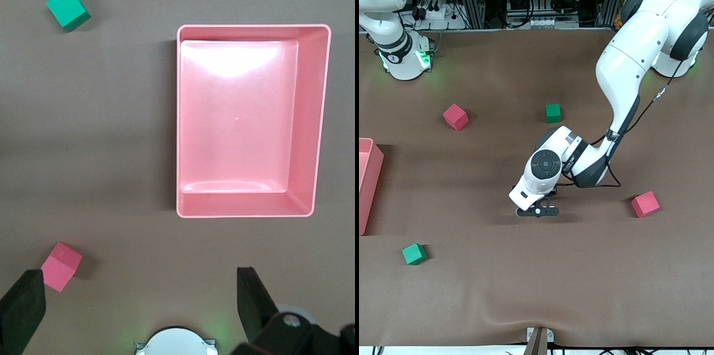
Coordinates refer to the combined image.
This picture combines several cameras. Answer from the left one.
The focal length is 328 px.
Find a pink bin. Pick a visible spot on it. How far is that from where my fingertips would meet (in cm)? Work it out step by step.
Where the fingertips would meet: pixel (141, 272), depth ≈ 16.4 cm
Pink bin: pixel (319, 118), depth ≈ 54.4 cm
Ahead = object depth − fingertip depth = 54.4 − 16.4 = 38.0 cm
Right of the fingertips ≈ 27.4 cm
Down from the fingertips ≈ -11.9 cm
Distance = √(ahead² + right² + down²) = √(38.0² + 27.4² + (-11.9)²) = 48.3 cm
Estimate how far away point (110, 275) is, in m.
0.718
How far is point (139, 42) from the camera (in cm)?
60.5
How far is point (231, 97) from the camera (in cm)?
62.7
